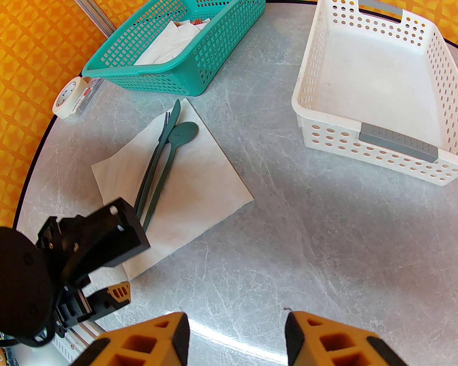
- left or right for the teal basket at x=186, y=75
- The answer is left.
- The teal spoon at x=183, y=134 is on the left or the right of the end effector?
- Looks like left.
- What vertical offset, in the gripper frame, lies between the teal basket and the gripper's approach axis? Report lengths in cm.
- Move 9.7 cm up.
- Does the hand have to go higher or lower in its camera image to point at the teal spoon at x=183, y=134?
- Head up to aim at the teal spoon at x=183, y=134.
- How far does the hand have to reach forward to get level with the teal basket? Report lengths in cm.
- Looks like 26.5 cm.
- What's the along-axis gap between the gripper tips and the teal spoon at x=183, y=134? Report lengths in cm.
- 26.2 cm or so.
